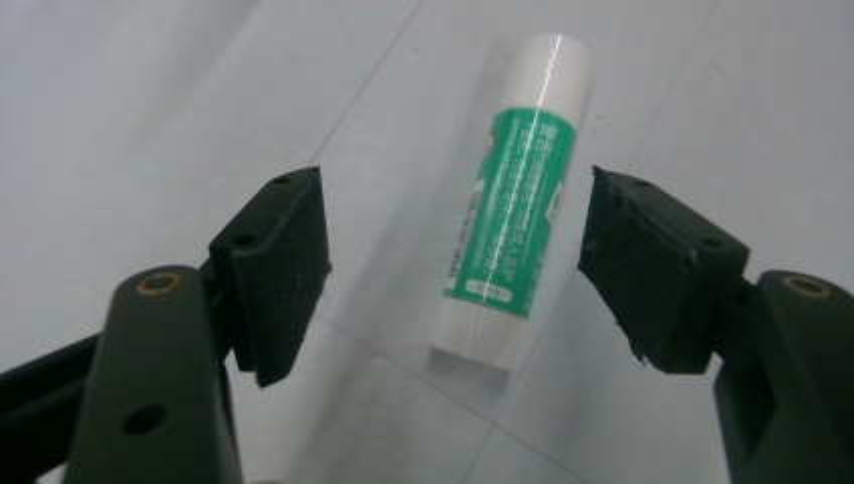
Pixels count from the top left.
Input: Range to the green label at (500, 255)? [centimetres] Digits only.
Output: 11.5
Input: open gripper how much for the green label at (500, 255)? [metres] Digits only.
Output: 0.023
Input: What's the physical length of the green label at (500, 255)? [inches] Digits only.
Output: 2.2
